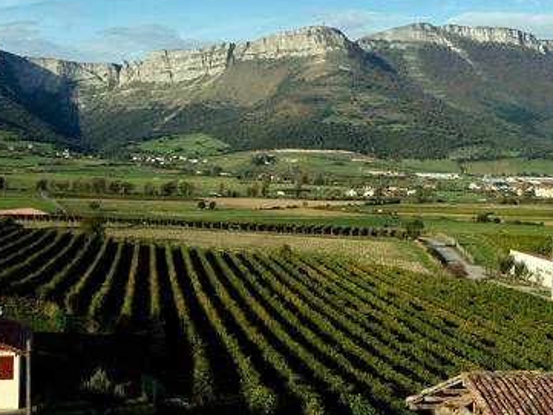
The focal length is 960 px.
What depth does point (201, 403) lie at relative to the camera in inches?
1230

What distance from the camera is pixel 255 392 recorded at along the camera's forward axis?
97.6ft

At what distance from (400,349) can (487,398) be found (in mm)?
22520

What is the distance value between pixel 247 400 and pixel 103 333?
43.8 ft

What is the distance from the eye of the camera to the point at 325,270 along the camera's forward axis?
73.2 m

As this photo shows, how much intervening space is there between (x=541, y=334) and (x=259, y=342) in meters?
15.4

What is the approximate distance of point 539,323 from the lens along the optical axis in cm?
5124

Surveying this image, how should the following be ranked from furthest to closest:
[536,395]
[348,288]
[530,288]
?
[530,288] > [348,288] > [536,395]

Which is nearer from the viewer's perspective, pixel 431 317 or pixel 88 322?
pixel 88 322

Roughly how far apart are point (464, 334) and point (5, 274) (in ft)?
86.8

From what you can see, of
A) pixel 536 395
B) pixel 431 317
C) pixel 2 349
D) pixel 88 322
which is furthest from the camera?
pixel 431 317

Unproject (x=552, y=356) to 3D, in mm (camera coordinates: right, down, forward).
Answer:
(11716, 6313, 41497)

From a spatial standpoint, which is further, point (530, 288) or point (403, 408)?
point (530, 288)

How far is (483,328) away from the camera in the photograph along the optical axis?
48.4 m

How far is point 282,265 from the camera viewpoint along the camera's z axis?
75.9m

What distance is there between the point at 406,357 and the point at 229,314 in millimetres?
12999

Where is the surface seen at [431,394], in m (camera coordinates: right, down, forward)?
(3.24, 3.92, 20.42)

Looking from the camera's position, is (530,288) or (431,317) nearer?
(431,317)

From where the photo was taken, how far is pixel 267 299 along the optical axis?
55467 millimetres

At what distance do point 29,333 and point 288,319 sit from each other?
765 inches

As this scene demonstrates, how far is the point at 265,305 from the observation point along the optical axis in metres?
54.3

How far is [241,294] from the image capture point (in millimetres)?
56746

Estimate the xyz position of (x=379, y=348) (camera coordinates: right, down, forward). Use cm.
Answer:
(428, 590, 4053)
